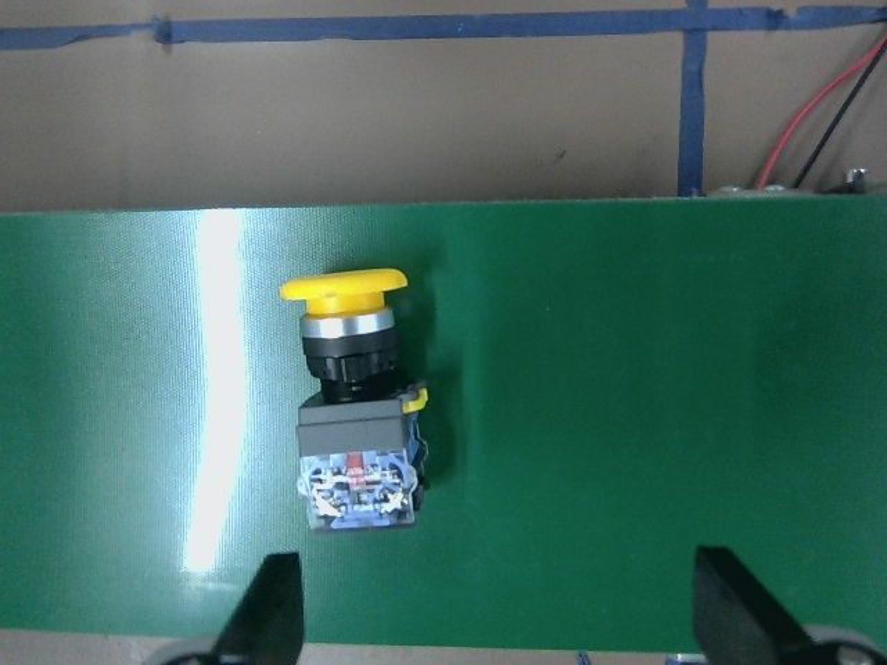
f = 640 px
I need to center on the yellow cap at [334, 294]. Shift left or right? Left, that's it.
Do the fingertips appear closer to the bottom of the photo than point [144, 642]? No.
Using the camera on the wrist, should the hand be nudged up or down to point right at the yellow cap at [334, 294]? Go up.
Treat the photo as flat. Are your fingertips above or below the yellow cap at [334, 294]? In the photo, the fingertips are below the yellow cap at [334, 294].
